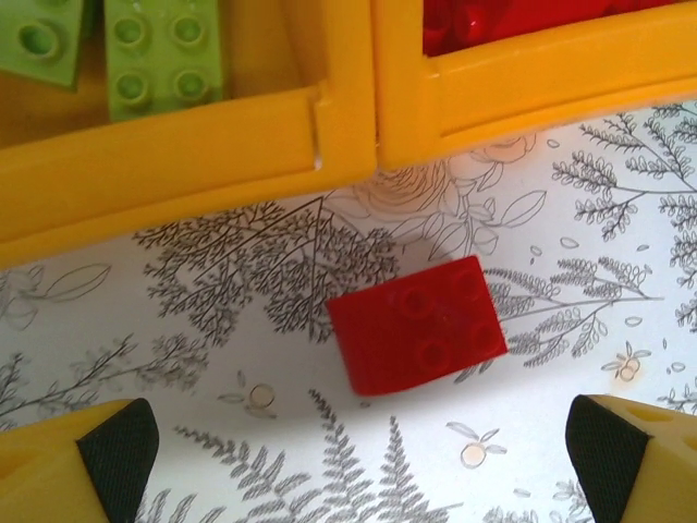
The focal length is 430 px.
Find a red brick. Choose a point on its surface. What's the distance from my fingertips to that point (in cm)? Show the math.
Where the fingertips would meet: pixel (360, 417), depth ≈ 9.4 cm
Red brick: pixel (419, 325), depth ≈ 12.4 cm
Forward = object depth - fingertip depth = 12.4 - 9.4 = 3.0 cm
Right of the fingertips ≈ 1.8 cm
Down from the fingertips ≈ -1.6 cm
Distance = √(forward² + right² + down²) = √(3.0² + 1.8² + (-1.6)²) = 3.8 cm
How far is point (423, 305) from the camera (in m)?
0.125
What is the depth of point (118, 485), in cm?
8.1
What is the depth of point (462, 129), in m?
0.114
